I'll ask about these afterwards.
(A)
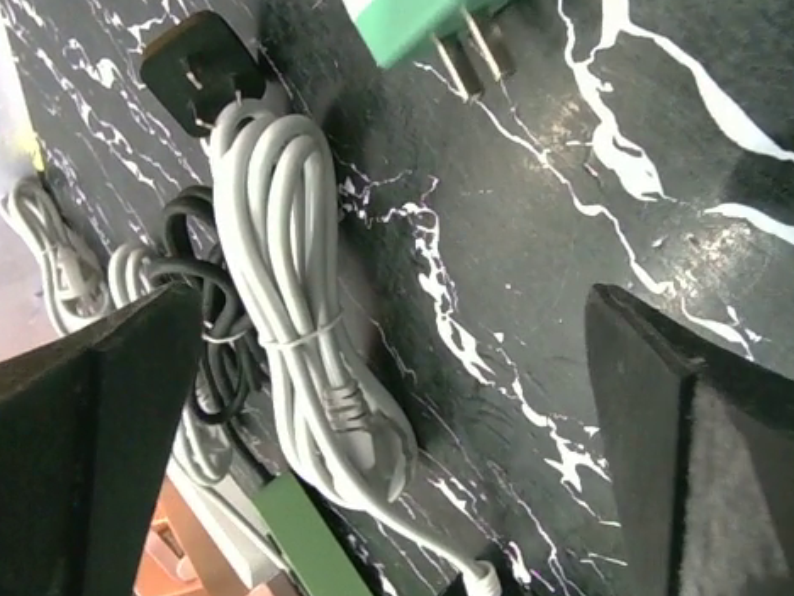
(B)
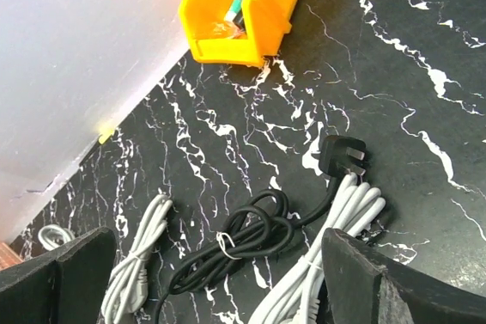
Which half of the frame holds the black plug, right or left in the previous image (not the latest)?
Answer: left
